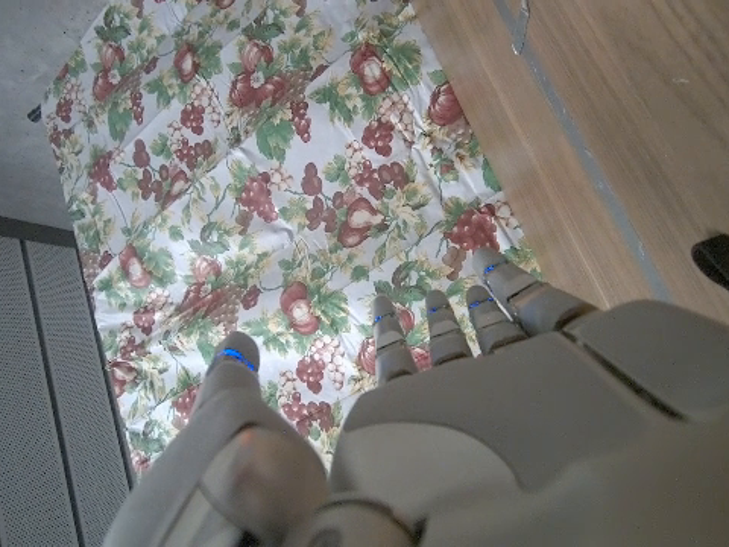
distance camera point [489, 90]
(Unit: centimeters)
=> Looks like 39.8 cm.
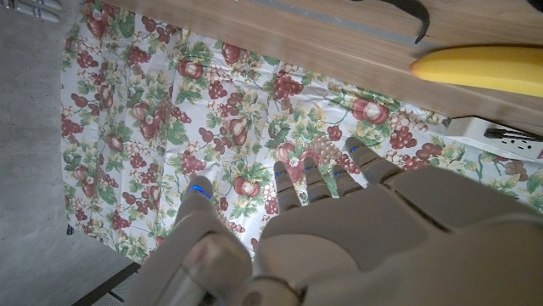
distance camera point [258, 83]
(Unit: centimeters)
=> Looks like 59.7 cm.
